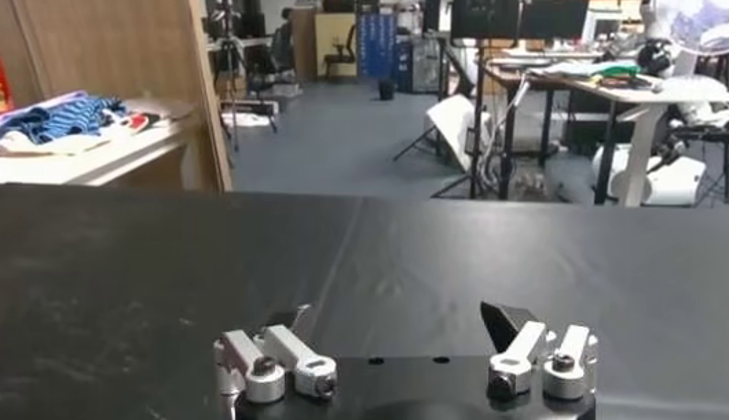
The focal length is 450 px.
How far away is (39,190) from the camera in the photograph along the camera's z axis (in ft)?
2.274

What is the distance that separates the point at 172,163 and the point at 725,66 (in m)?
3.050

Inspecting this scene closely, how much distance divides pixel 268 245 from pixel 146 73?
3.899ft

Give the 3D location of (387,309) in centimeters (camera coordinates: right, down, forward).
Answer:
(2.0, 8.7, 40.0)

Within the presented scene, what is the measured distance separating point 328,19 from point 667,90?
6.283m

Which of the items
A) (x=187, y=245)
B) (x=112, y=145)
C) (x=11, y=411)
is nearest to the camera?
(x=11, y=411)

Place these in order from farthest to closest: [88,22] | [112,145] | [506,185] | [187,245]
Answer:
[506,185], [88,22], [112,145], [187,245]

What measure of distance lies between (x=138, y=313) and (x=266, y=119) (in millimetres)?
4536

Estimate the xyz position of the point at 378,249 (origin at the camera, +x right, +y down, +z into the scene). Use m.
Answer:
(0.016, 0.044, 0.498)

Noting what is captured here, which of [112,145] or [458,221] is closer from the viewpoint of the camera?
[458,221]

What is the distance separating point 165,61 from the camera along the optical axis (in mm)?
1430

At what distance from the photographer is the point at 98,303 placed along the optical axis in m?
0.419

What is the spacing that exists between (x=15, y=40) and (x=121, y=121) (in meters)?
0.717

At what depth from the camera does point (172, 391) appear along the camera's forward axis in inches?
12.55

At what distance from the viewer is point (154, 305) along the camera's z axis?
417mm

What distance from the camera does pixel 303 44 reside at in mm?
6929

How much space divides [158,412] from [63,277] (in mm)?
242

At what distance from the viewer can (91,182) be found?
879 mm

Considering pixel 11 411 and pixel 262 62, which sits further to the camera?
pixel 262 62

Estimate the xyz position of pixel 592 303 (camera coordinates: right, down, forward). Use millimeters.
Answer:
(204, 83, 397)

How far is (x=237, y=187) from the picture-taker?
300.9 cm

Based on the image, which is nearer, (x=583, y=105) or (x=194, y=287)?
(x=194, y=287)

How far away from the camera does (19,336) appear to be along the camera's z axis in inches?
14.90
